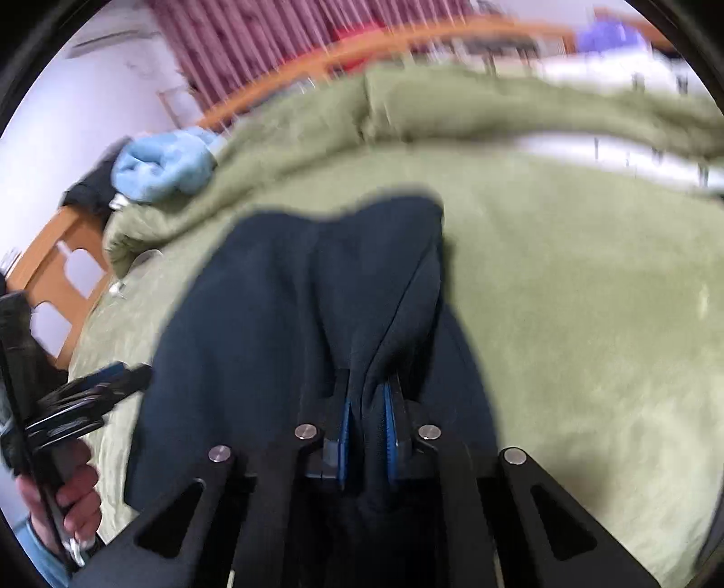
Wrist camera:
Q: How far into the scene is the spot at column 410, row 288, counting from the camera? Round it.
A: 15 cm
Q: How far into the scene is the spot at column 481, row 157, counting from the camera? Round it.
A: 32 cm
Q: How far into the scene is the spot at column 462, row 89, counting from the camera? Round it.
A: 32 cm
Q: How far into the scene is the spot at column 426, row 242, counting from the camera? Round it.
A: 18 cm
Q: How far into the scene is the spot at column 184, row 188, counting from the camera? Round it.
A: 54 cm
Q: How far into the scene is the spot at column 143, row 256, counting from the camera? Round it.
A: 66 cm
